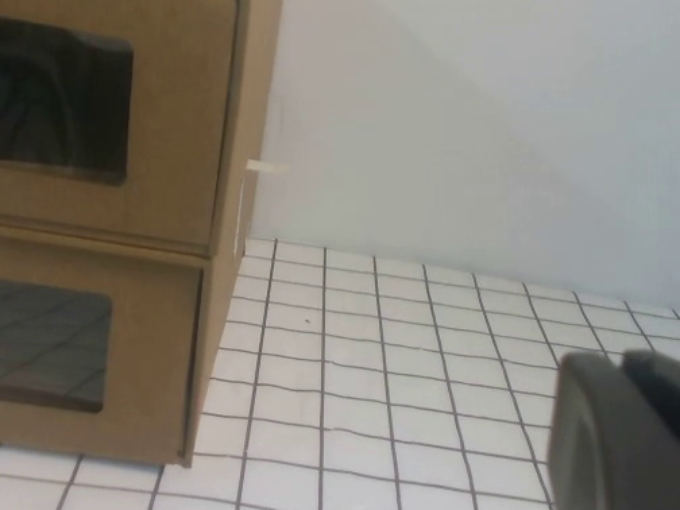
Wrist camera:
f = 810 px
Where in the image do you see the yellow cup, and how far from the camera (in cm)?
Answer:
I don't see any yellow cup in this image.
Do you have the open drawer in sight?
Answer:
No.
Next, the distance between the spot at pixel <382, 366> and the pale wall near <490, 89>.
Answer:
In the real scene, the spot at pixel <382, 366> and the pale wall near <490, 89> are separated by 26.6 centimeters, point to point.
